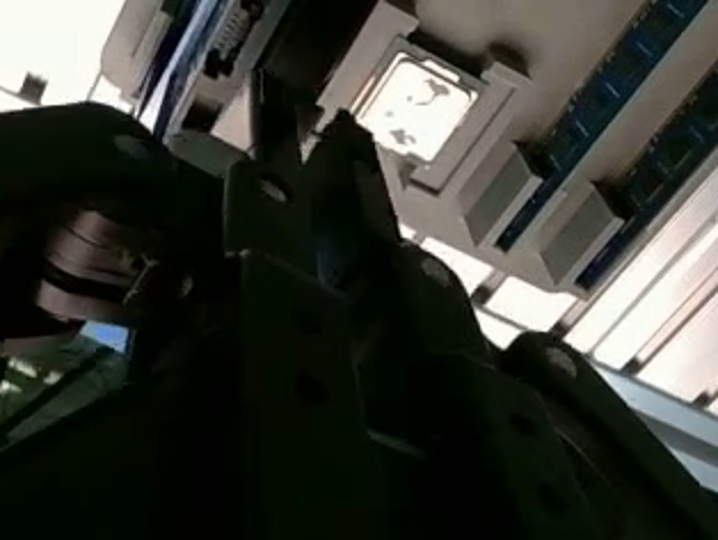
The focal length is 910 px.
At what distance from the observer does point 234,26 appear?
15.7cm

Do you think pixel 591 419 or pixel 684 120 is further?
pixel 684 120

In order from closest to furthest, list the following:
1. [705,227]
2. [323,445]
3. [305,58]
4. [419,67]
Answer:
[323,445] < [305,58] < [419,67] < [705,227]

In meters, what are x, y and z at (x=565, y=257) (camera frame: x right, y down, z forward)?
(0.076, -0.005, 0.353)

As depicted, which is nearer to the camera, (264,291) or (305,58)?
(264,291)

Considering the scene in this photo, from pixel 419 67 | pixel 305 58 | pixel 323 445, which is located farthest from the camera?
pixel 419 67

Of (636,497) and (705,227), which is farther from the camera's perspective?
(705,227)

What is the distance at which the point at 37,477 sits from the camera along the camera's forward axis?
0.071 metres

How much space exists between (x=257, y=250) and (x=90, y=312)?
2.2 centimetres

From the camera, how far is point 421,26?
311 millimetres

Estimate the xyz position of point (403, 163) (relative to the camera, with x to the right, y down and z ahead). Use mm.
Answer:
(16, -39, 337)

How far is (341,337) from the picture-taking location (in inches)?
3.76

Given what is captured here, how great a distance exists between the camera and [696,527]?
11.1cm

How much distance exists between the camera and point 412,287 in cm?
12.2

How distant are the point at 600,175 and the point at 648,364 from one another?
0.106 meters

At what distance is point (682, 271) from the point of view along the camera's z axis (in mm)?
391

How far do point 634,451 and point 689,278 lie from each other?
0.293m

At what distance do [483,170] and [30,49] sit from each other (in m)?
0.172

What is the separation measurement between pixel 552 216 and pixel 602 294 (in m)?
0.057

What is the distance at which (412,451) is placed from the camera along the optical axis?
3.85 inches

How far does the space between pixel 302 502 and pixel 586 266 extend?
0.952ft

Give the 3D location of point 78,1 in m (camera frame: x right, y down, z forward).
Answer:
(-0.098, -0.095, 0.303)

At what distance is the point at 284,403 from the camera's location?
0.082m
